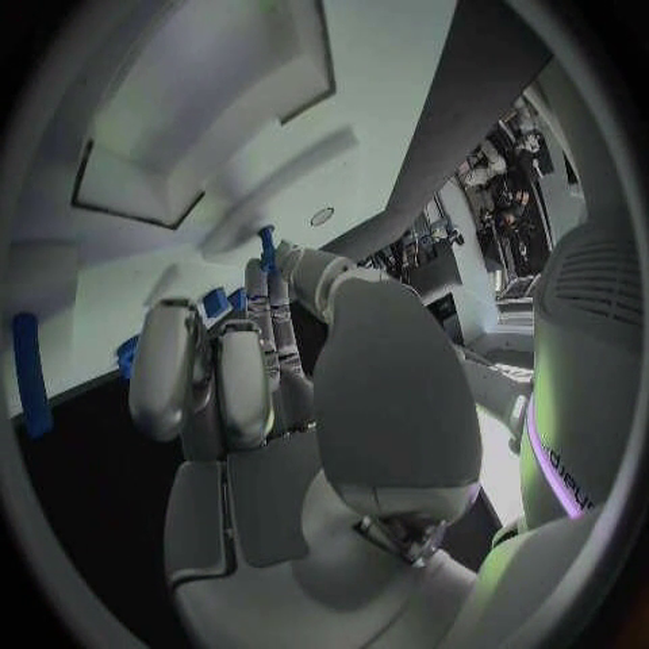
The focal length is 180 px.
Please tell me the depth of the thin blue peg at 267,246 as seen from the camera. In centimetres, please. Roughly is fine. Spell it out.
twelve centimetres
